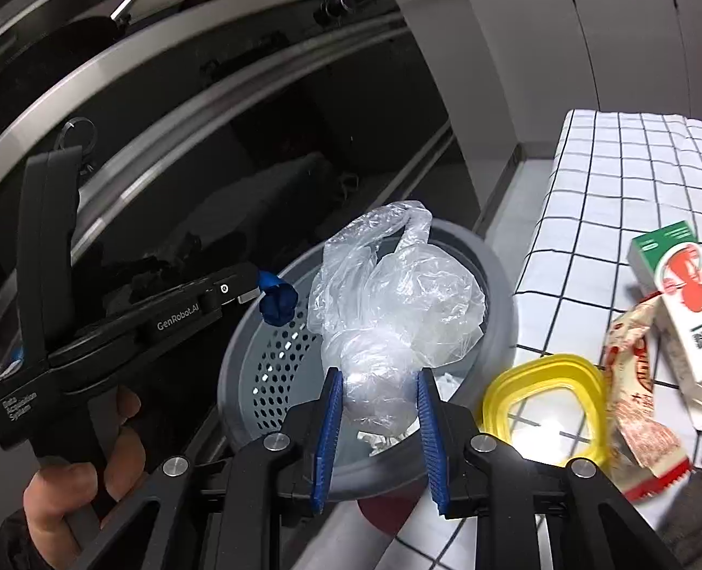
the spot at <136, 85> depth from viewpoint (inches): 10
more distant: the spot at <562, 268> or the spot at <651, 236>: spot at <562, 268>
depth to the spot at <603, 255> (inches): 8
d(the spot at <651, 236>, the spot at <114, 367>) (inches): 11
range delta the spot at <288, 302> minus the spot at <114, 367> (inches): 6
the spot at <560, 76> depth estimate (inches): 31
